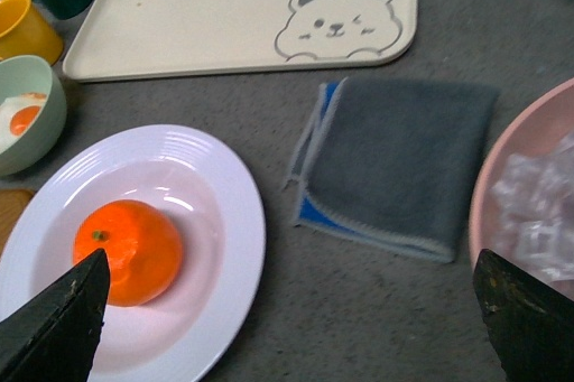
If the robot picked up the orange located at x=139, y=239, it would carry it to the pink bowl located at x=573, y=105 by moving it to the right in the frame.
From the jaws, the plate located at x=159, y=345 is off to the left as seen in the photo.
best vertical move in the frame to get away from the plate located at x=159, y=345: up
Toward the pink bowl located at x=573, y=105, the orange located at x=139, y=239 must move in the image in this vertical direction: up.
